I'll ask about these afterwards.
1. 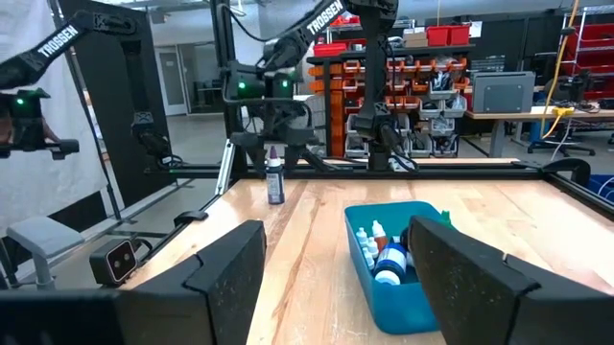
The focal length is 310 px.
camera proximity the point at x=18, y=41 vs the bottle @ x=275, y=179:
The bottle @ x=275, y=179.
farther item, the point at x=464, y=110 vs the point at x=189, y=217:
The point at x=464, y=110.
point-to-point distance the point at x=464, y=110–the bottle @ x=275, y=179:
1850 millimetres.
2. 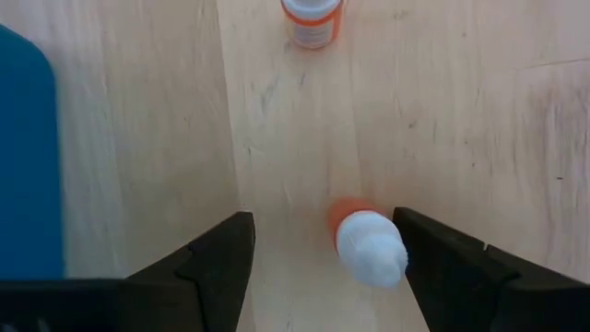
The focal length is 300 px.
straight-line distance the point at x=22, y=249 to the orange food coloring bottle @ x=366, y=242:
111 millimetres.
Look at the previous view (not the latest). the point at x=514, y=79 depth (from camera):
1957 millimetres.
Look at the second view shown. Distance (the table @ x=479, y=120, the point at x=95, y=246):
156 millimetres.
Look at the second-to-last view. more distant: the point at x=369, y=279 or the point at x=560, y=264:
The point at x=560, y=264.
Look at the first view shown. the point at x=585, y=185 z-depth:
650 millimetres.
